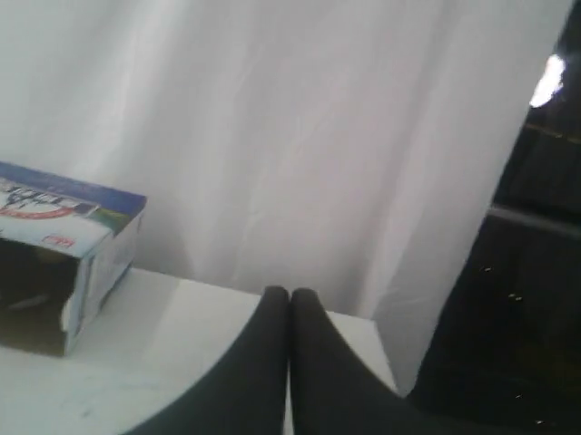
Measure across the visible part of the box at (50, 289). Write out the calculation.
Actual size ≈ 23.7 cm
Endpoints: (37, 351), (73, 180)
Apparent size = √((73 − 37)² + (351 − 180)²) = 175 px
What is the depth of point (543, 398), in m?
1.817
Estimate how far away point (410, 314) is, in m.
0.825
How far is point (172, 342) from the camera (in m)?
0.605
